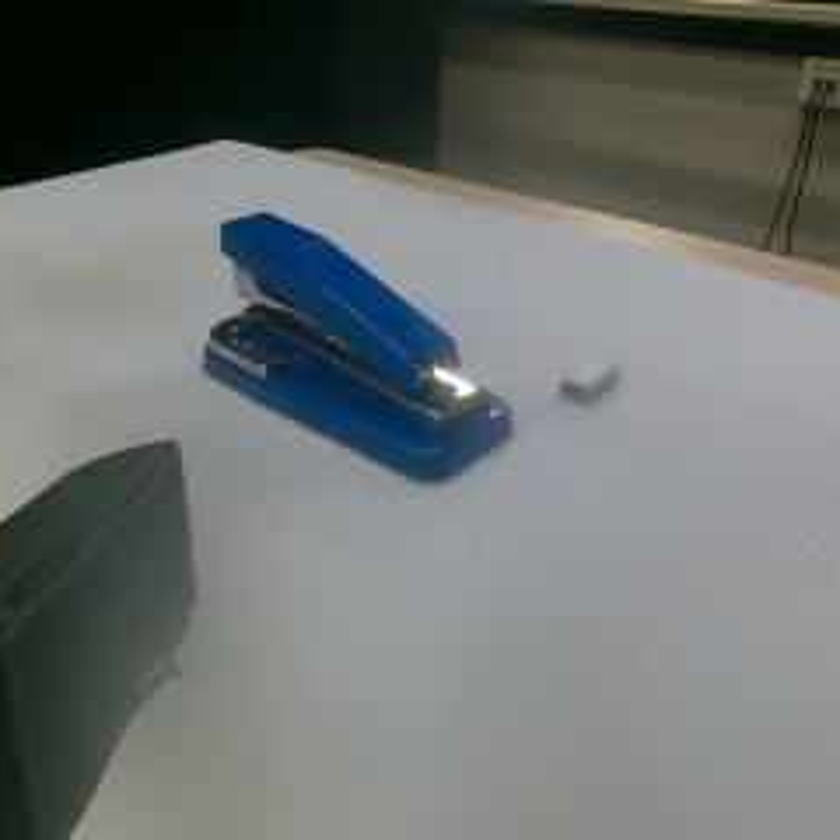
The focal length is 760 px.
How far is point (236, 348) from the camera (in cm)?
30.3
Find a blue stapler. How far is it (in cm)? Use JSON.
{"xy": [330, 348], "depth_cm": 28.9}
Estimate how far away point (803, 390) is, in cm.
31.5
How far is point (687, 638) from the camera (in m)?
0.202
